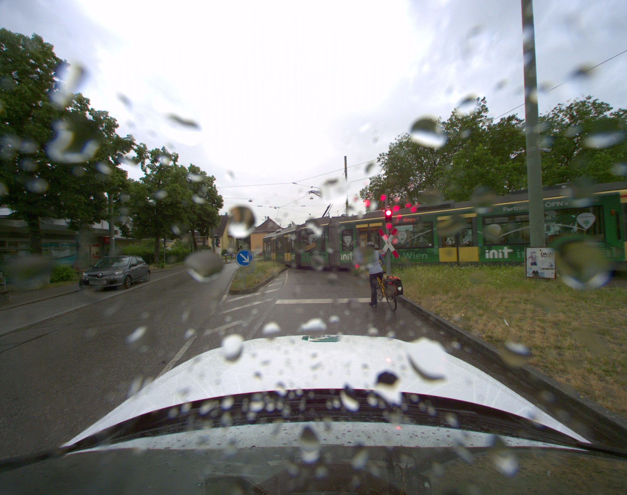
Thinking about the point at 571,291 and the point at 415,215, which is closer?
the point at 571,291

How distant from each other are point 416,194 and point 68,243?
3666 centimetres

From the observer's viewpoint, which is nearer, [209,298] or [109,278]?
[209,298]

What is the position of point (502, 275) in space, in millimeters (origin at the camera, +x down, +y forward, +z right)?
(884, 7043, 5534)

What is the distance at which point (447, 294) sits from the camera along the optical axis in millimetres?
6265

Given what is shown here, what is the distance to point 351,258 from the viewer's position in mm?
13653

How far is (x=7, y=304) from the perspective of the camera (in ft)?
25.2

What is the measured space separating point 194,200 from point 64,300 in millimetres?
16153

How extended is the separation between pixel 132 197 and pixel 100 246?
8.61 meters

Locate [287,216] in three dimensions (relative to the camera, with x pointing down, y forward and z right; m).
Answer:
(-1.14, 9.12, -1.20)

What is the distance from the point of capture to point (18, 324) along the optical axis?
5828 millimetres

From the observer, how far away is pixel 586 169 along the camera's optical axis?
71.1ft

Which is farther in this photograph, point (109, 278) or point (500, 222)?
point (109, 278)

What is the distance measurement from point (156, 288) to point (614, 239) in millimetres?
17825

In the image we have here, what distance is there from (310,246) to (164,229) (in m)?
14.6

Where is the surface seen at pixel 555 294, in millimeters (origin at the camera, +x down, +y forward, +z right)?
(1140, 5574, 5633)

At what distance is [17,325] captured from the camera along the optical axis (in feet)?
18.7

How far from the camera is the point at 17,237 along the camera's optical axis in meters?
16.5

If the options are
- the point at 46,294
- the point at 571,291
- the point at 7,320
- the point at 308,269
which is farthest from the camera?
the point at 308,269

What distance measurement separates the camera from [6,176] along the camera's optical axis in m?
10.7

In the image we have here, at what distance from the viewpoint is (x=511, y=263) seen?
9.40 meters

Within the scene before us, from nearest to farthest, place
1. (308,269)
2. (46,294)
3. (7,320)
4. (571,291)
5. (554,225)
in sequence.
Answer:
1. (571,291)
2. (7,320)
3. (554,225)
4. (46,294)
5. (308,269)

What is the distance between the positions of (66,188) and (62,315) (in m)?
11.1
